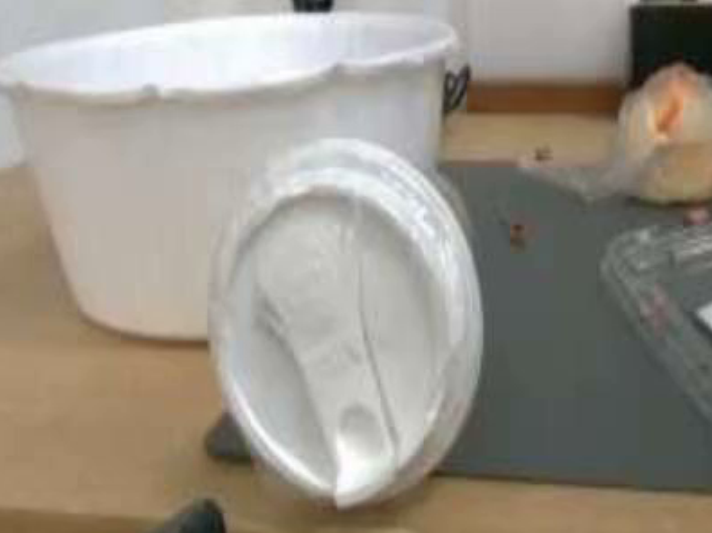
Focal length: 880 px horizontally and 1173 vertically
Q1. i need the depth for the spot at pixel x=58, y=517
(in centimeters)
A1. Roughly 32.1 centimeters from the viewpoint.

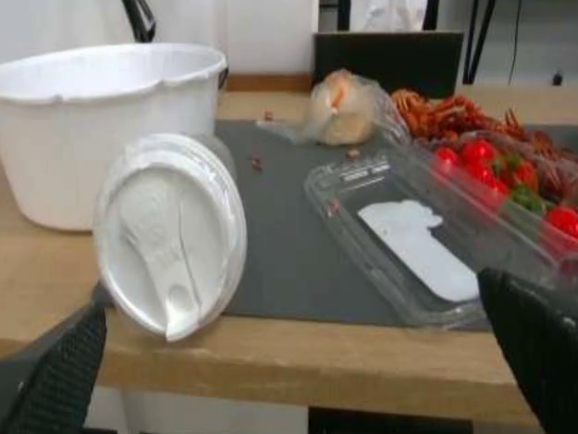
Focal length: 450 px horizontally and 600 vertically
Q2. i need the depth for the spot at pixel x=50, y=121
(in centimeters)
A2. Roughly 32.4 centimeters from the viewpoint.

